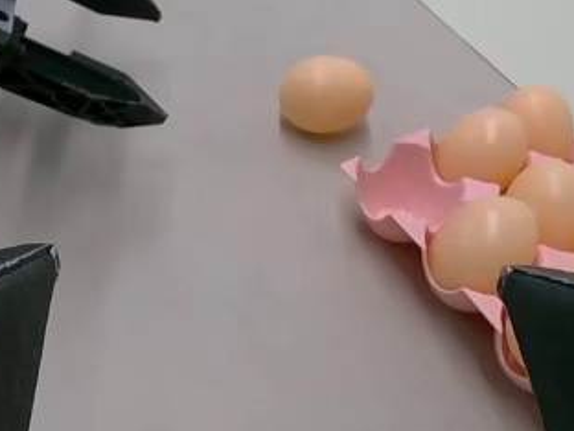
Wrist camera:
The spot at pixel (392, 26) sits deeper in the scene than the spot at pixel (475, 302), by 7.1 inches.
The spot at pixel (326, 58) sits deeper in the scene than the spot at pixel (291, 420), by 3.9 inches.
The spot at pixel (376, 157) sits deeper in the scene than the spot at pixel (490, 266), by 3.4 inches.
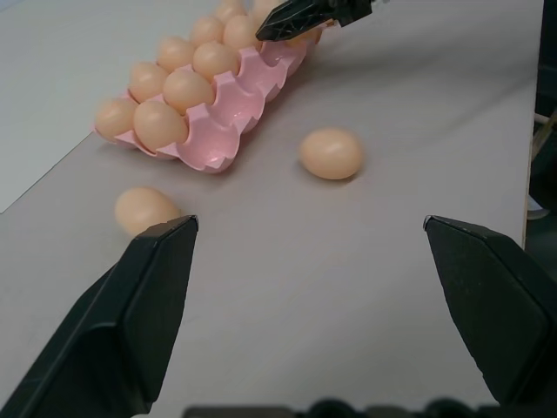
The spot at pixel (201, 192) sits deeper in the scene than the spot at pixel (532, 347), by 8.2 inches.
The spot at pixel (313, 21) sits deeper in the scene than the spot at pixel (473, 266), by 8.2 inches.
